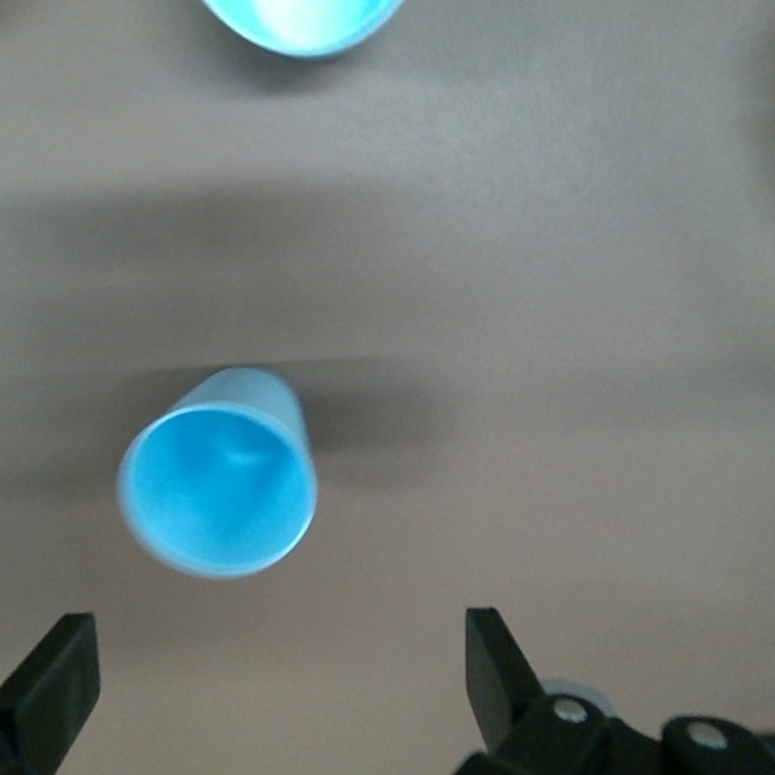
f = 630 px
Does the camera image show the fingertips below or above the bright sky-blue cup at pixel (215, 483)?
below

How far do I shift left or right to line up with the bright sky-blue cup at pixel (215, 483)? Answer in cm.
4.3 centimeters to the left

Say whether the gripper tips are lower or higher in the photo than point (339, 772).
higher

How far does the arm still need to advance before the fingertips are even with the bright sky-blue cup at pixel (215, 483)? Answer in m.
0.154 meters

